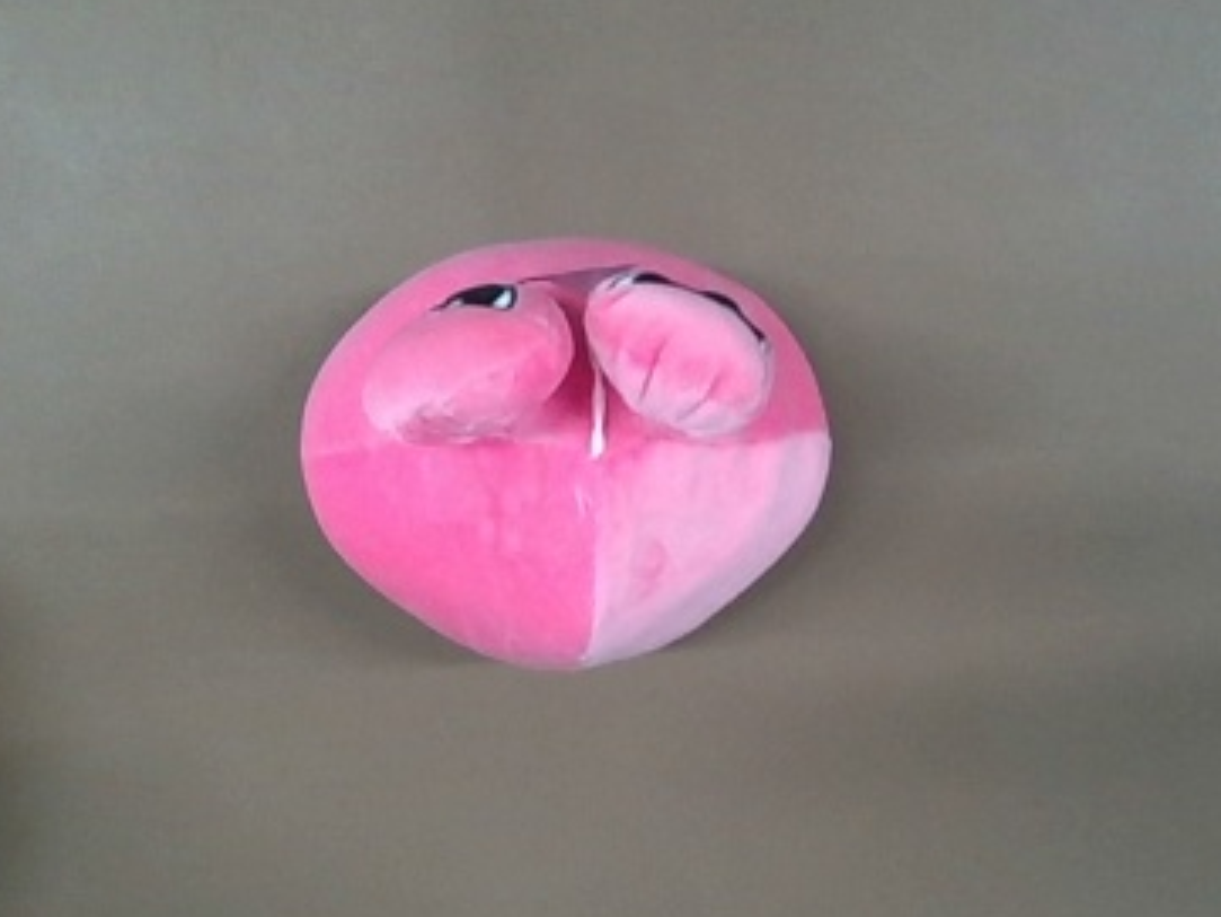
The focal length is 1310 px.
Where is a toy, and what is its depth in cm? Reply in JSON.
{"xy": [569, 438], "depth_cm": 38.6}
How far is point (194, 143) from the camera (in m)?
0.513
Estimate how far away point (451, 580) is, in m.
0.428
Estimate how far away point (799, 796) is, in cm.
56.9
